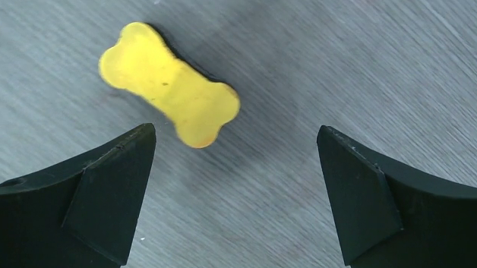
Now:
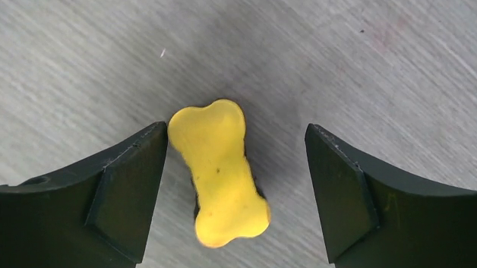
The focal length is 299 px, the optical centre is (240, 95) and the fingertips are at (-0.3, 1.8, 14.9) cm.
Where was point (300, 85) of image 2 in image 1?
[285, 36]
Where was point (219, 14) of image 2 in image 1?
out of view
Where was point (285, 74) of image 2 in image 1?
[271, 26]
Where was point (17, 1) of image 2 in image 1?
out of view
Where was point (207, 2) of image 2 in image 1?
out of view
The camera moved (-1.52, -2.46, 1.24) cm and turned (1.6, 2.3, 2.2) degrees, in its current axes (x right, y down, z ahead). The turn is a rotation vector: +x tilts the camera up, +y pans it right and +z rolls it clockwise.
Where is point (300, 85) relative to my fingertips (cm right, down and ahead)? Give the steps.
Match in image 1: (285, 36)
Lens distortion: small
Corrected for the turn = (285, 36) rotated by (-1.6, -2.3, -2.2) degrees = (270, 43)
Shift in y = 43 - 85 = -42 px
Pixels from centre = 43 - 95 = -52 px
Depth = (focal length × move down - pixels from centre × move ahead) / shift = (299 × (-2.46) - (-52) × 1.24) / (-42) = (-735.54 - (-64.48)) / (-42) = -671.06 / (-42) = 16.0 cm
Right of the camera = (x - centre x) × depth / focal length = (300 - 240) × 16.0 / 299 = 3.2 cm
Down from the camera = (y - centre y) × depth / focal length = (85 - 95) × 16.0 / 299 = -0.5 cm
Offset = (right, down, depth) - fingertips = (3.2, -0.5, 16.0) - (-0.3, 1.8, 14.9) = (3.5, -2.3, 1.1) cm
Is that point where the fingertips would close? no
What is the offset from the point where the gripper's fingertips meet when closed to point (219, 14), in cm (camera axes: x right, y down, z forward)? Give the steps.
Match in image 1: out of view, so can't triangulate
Estimated depth ≈ 15.2 cm
Right of the camera = (x - centre x) × depth / focal length = (219 - 240) × 15.2 / 299 = -1.1 cm
Down from the camera = (y - centre y) × depth / focal length = (14 - 95) × 15.2 / 299 = -4.1 cm
Offset = (right, down, depth) - fingertips = (-1.1, -4.1, 15.2) - (-0.3, 1.8, 14.9) = (-0.8, -5.9, 0.3) cm
Is that point where the fingertips would close? no
